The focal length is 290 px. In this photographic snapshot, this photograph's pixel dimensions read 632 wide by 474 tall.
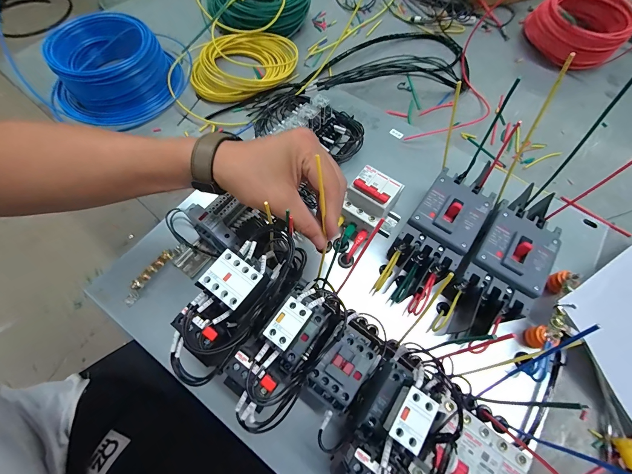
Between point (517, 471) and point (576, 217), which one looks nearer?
point (517, 471)

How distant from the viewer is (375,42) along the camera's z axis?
595mm

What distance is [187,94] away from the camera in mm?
518

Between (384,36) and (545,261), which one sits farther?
(384,36)

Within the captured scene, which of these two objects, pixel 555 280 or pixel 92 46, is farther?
pixel 92 46

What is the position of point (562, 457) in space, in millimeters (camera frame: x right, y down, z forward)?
(266, 237, 309)

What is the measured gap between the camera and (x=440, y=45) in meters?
0.600

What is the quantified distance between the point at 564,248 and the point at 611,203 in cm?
13.3

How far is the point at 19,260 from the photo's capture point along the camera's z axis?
935 mm

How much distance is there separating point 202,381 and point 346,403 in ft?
0.419

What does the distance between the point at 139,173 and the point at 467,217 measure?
1.176ft

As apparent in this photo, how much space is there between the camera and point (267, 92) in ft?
1.740

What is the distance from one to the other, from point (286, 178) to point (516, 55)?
2.116ft

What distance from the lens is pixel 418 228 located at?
34.7 centimetres

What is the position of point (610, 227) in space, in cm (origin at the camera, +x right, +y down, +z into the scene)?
(42.8, -1.4, 41.8)

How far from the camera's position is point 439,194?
1.173ft

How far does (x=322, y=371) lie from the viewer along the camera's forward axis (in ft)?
0.857

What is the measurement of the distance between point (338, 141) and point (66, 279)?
3.649 feet

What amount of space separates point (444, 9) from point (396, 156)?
0.426 m

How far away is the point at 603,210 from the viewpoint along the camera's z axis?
1.436 ft

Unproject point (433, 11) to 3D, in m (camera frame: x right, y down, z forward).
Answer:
(0.263, -0.508, 0.646)

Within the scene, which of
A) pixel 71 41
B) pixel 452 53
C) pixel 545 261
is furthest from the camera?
pixel 452 53

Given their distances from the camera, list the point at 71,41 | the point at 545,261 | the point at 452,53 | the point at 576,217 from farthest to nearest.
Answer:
the point at 452,53 > the point at 71,41 > the point at 576,217 > the point at 545,261
